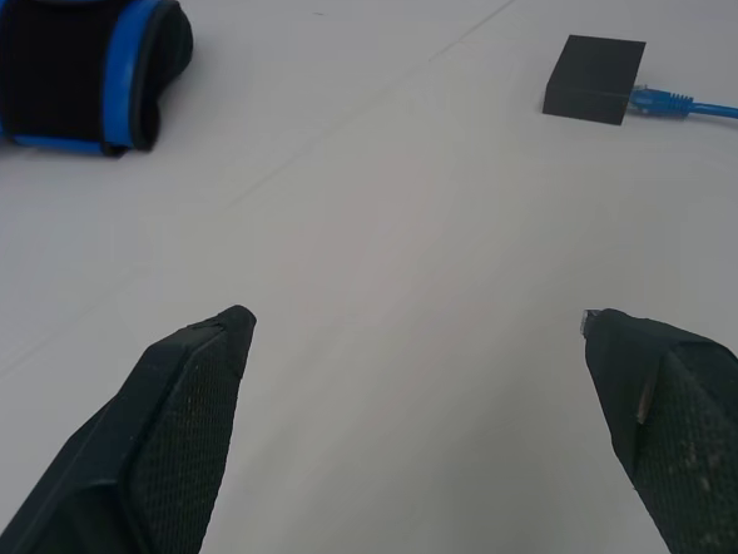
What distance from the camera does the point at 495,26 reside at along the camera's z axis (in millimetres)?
343

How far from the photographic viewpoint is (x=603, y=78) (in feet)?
0.869

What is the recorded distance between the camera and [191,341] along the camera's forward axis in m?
0.078

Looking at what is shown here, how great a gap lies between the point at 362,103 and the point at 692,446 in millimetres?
284

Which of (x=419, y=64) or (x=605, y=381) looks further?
(x=419, y=64)

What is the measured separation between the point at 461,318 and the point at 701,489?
5.19 inches

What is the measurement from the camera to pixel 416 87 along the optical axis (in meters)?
0.314

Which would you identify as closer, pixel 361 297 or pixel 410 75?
pixel 361 297

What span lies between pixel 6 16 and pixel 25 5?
0.013 metres

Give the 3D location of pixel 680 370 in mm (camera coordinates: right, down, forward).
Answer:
(44, 13, 68)

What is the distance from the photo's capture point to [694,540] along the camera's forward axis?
6.5 cm

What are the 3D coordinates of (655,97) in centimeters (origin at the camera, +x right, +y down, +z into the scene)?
(15.4, -9.7, 26.0)

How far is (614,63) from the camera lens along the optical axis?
27.0 cm

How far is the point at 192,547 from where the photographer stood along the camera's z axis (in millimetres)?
70

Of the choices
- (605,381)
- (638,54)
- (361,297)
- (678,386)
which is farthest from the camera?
(638,54)

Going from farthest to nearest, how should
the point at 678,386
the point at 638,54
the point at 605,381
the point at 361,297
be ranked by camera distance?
the point at 638,54, the point at 361,297, the point at 605,381, the point at 678,386

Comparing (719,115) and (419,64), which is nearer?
(719,115)

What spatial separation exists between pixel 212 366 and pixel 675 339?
0.238 feet

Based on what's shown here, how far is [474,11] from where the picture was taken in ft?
1.176

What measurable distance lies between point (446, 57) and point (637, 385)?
11.84 inches

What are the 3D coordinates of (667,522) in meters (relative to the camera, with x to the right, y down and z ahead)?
(0.045, 0.037, 0.071)

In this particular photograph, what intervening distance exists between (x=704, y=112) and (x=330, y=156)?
0.664 feet

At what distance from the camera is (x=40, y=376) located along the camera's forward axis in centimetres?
22.6
